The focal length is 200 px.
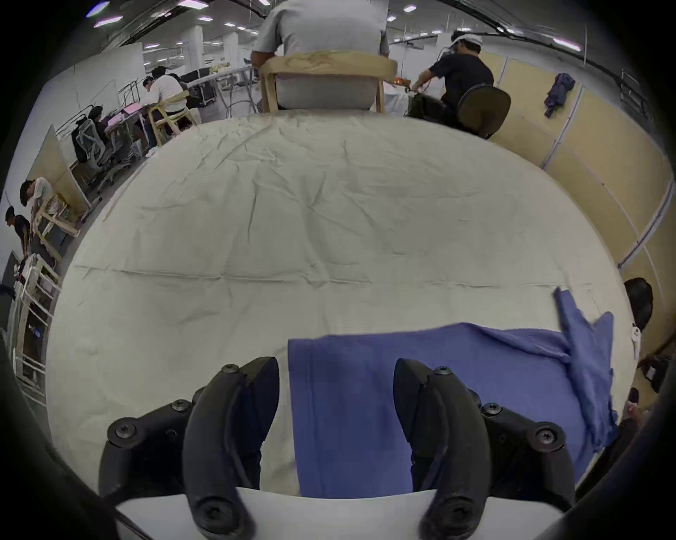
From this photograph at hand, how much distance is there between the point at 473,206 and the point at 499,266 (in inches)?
4.86

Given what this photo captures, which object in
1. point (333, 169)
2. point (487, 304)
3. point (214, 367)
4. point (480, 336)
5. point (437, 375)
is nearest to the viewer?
point (437, 375)

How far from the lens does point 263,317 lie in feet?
0.530

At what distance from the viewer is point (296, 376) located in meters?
0.137

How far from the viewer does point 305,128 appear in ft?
1.367

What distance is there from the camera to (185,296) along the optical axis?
164 mm

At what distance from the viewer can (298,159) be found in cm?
31.4

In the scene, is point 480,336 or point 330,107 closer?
point 480,336

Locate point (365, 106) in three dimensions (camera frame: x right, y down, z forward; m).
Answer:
(0.108, -0.648, 0.609)

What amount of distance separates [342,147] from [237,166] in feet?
0.672

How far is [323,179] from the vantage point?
27.8 centimetres

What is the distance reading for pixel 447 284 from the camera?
19.0 cm

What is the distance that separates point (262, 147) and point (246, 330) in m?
0.376

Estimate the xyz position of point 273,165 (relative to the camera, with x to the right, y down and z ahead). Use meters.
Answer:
(-0.111, -0.179, 0.299)

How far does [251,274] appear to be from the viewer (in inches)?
7.26

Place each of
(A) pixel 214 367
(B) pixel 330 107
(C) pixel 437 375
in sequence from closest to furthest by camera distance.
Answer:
(C) pixel 437 375 → (A) pixel 214 367 → (B) pixel 330 107

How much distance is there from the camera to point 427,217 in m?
0.245

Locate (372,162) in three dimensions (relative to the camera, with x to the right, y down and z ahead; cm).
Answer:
(6.0, -19.3, 31.9)

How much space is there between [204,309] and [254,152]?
32.7 centimetres

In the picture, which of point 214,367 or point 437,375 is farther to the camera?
point 214,367

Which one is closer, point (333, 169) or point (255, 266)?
point (255, 266)

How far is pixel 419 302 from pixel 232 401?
167 mm

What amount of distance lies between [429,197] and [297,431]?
327 mm
